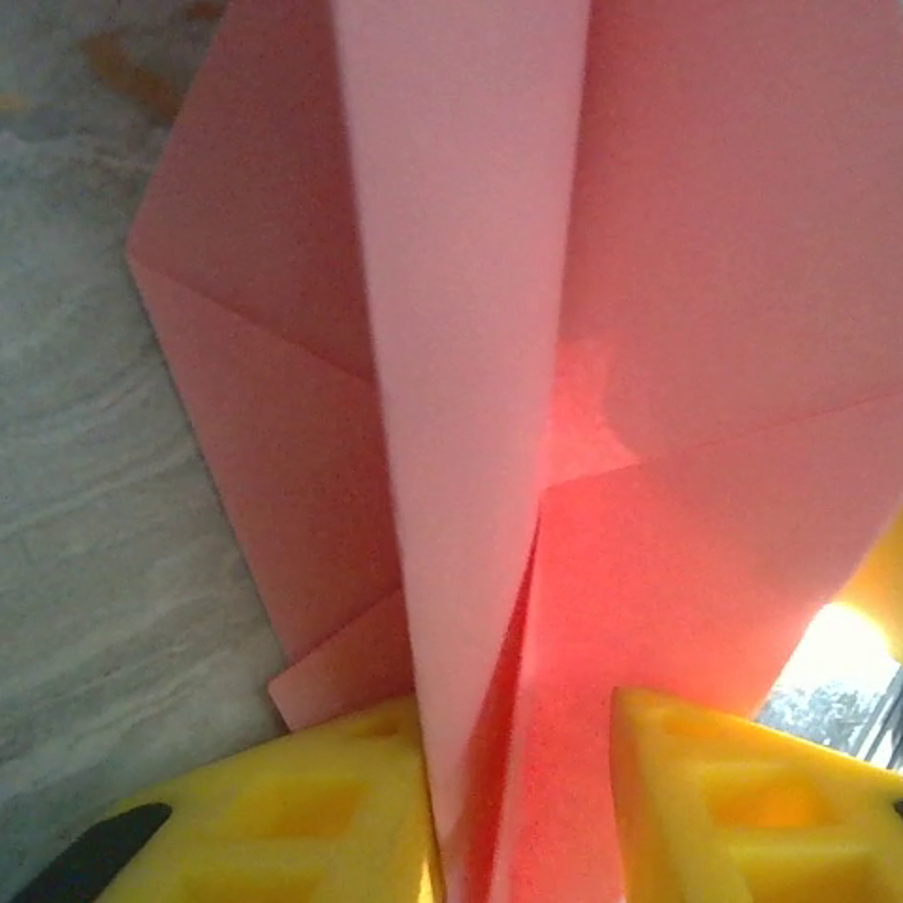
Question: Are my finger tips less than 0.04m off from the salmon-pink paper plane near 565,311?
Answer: No

